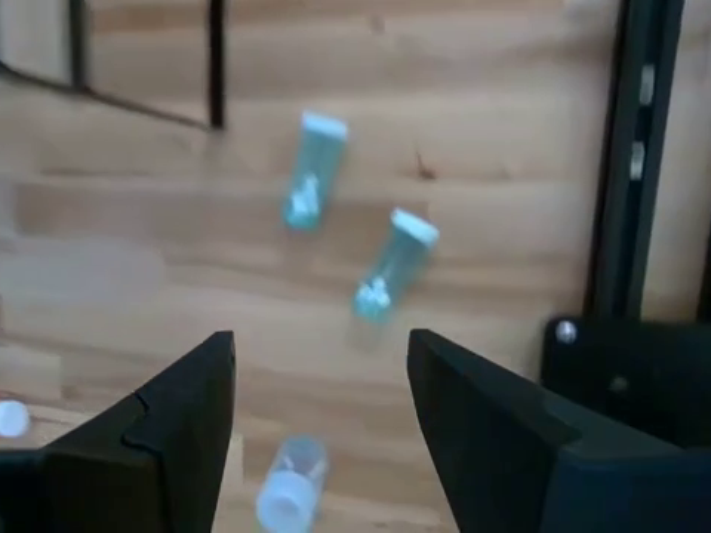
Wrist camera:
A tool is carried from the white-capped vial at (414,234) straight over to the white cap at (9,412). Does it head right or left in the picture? left
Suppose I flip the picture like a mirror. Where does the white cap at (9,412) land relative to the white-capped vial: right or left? right
